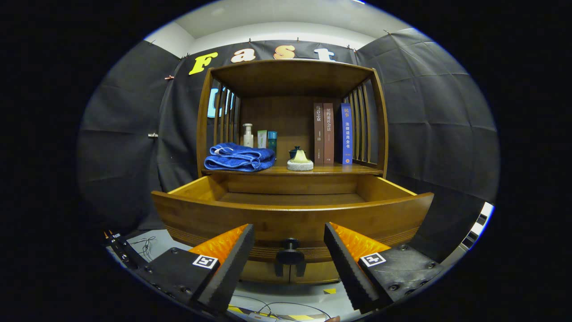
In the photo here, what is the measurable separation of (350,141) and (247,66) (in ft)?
1.504

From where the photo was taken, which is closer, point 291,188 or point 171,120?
point 291,188

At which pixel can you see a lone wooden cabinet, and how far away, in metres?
(290, 134), 0.683 metres

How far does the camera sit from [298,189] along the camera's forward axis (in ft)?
1.566

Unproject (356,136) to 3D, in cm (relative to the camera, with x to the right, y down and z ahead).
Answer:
(27.7, -11.3, 52.5)

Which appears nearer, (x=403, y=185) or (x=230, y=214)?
(x=230, y=214)

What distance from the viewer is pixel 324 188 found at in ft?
1.554

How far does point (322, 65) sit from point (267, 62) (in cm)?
16.4

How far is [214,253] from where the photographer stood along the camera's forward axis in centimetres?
7.6

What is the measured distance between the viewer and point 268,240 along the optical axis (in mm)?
168

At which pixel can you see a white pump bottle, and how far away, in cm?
(247, 135), 58.4 cm

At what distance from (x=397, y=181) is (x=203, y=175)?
1.001 m

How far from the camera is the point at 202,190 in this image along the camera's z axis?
1.073 feet

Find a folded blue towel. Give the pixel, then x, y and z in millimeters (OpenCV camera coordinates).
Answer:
[239, 157], at (-120, -11, 364)

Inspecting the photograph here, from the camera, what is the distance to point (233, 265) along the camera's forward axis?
6.7 centimetres

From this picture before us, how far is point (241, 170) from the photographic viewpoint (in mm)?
358

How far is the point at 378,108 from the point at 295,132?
16.00 inches

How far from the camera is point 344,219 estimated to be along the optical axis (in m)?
0.160

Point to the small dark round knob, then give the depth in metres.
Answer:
(290, 257), 0.134 metres

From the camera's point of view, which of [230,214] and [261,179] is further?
[261,179]

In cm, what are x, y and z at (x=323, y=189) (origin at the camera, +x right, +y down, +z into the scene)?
(12.6, 10.9, 47.4)

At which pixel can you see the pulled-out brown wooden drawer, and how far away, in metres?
(290, 215), 0.162 metres
